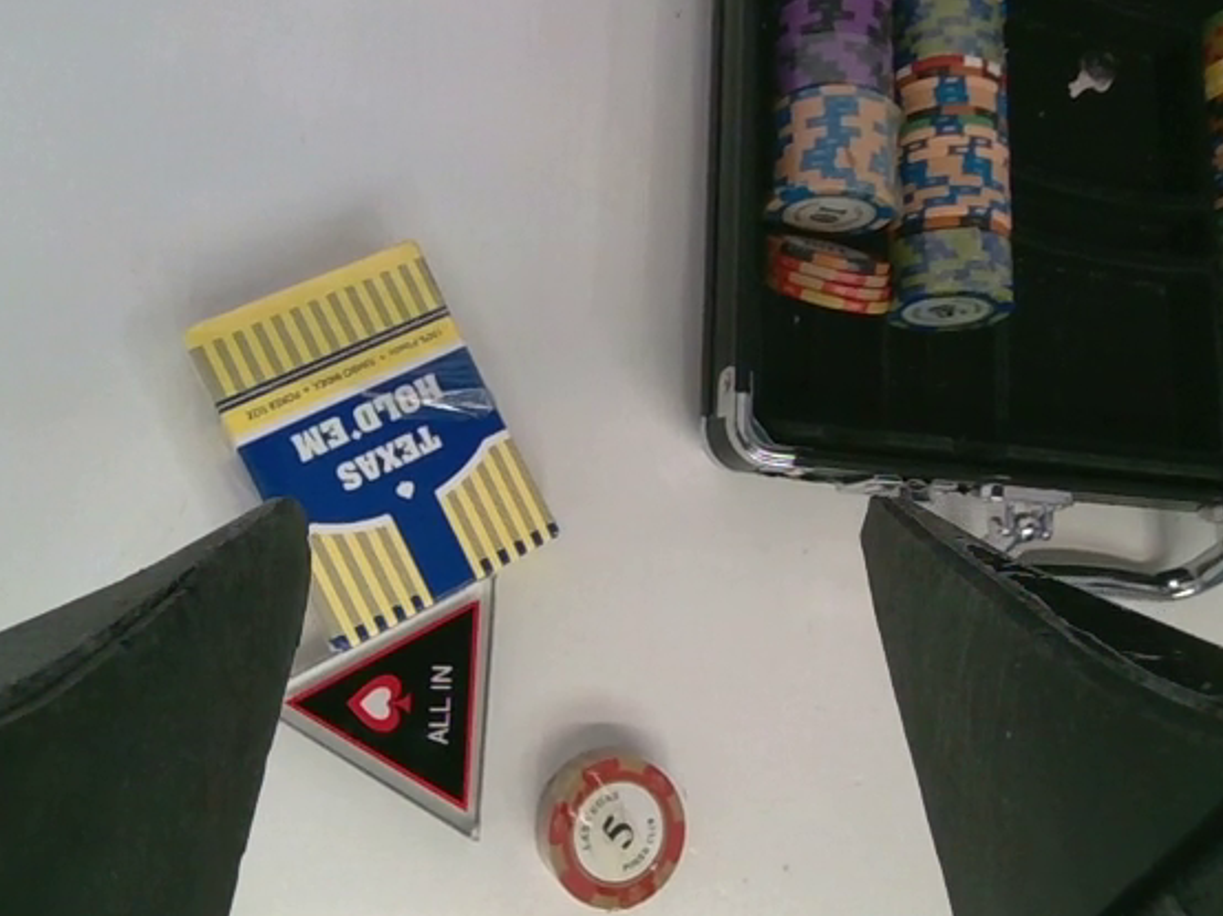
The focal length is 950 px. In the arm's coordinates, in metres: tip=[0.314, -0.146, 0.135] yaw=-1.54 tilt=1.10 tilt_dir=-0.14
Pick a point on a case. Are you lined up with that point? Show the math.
Case: pixel (1049, 411)
Going straight down, the gripper lands at: (456, 548)
Gap right in the picture ≈ 0.205 m
Gap up in the picture ≈ 0.048 m
Picture right, in the arm's axes = (cos(yaw), sin(yaw)) = (cos(-1.54), sin(-1.54)) = (0.031, -1.000)
Picture up, in the arm's axes = (-sin(yaw), cos(yaw)) = (1.000, 0.031)
Move = gap right × picture right + gap up × picture up = 0.205 × (0.031, -1.000) + 0.048 × (1.000, 0.031) = (0.054, -0.204) m
New position = tip + move = (0.314, -0.146) + (0.054, -0.204) = (0.368, -0.350) m
Distance to move = √(0.054² + (-0.204)²) = 0.211 m
Lined up (within 0.02 m)? 0.211 ≥ 0.02, so no
